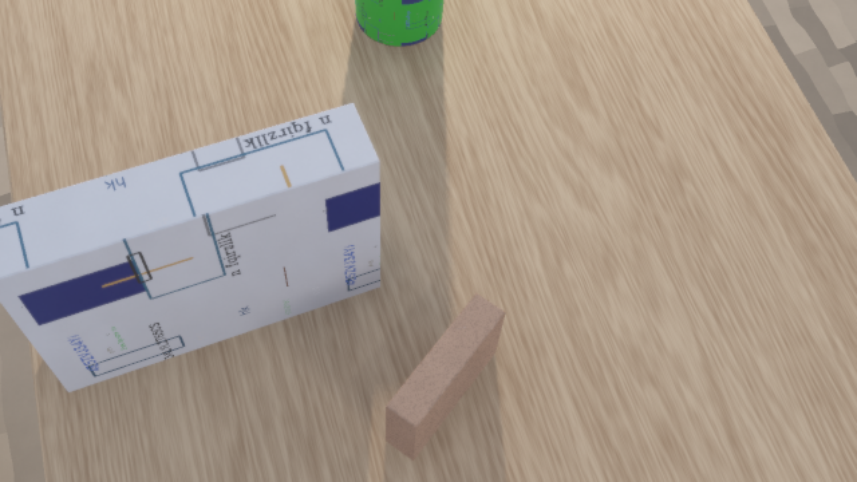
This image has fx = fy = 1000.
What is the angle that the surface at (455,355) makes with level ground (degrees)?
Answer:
0 degrees
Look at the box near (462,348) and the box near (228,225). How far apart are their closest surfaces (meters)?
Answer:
0.07 m
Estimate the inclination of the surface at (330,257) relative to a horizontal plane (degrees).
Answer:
90 degrees
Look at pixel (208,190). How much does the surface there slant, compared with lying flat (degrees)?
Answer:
0 degrees
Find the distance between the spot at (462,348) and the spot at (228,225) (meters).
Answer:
0.15 m
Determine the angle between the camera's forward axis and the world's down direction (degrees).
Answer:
30 degrees
